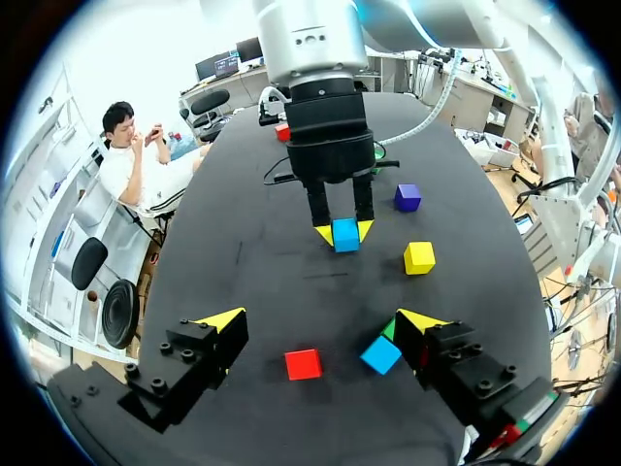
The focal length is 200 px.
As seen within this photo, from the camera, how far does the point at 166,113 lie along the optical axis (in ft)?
5.008

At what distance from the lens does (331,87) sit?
138 millimetres

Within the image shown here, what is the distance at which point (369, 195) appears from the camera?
225mm

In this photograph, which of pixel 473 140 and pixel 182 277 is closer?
pixel 182 277

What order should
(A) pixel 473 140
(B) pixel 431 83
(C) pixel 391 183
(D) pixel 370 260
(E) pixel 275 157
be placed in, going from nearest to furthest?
(D) pixel 370 260 < (C) pixel 391 183 < (E) pixel 275 157 < (A) pixel 473 140 < (B) pixel 431 83

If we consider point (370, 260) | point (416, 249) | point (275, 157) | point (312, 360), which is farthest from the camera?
point (275, 157)

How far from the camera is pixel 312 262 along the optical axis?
267 mm

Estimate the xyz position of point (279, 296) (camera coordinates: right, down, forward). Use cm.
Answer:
(-5.0, 7.4, 24.5)

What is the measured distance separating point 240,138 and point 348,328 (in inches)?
21.02

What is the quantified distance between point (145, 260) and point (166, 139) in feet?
4.362

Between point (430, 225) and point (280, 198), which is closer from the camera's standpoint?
point (430, 225)

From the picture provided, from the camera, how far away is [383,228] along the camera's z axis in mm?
284

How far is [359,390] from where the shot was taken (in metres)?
0.174

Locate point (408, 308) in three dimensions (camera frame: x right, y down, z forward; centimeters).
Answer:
(10.7, 8.5, 22.0)

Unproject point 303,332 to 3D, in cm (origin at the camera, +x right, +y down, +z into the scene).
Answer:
(-2.0, 11.0, 21.9)

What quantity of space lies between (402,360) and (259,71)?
2.591 metres

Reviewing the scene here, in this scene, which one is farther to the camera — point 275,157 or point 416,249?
point 275,157

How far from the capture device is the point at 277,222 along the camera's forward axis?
309mm

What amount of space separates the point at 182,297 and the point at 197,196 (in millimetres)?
223

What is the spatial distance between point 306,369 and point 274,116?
253mm

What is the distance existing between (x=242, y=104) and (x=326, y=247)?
291.0cm

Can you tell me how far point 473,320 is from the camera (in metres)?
0.193

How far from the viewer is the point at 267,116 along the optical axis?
0.177 m
